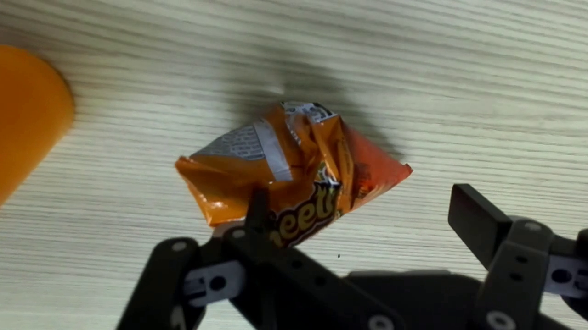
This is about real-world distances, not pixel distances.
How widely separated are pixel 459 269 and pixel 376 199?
101 millimetres

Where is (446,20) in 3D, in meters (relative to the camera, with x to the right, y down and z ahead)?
(0.078, -0.076, 0.176)

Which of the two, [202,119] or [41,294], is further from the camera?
[41,294]

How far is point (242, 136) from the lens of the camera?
0.509 feet

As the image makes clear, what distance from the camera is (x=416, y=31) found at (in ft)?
0.582

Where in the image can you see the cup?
(27, 114)

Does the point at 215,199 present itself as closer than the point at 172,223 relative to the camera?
Yes

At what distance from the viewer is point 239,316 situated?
26.7 cm

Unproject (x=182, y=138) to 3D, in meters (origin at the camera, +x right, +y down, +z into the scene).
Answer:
(-0.068, -0.016, 0.199)

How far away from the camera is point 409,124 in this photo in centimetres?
20.3

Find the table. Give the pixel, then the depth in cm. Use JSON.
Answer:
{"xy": [482, 105], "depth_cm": 20.0}

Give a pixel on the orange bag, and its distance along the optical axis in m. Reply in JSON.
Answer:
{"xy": [302, 170], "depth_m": 0.150}

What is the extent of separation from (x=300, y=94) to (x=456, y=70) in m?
0.088

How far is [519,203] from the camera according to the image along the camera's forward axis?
236 mm

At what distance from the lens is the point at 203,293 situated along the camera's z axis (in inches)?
4.55

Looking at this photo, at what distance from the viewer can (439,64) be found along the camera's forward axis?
18.7cm

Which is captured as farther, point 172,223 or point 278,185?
point 172,223

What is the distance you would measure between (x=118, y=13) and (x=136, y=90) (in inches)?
1.52

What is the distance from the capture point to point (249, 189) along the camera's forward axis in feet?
0.481

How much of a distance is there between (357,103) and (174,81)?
0.102m
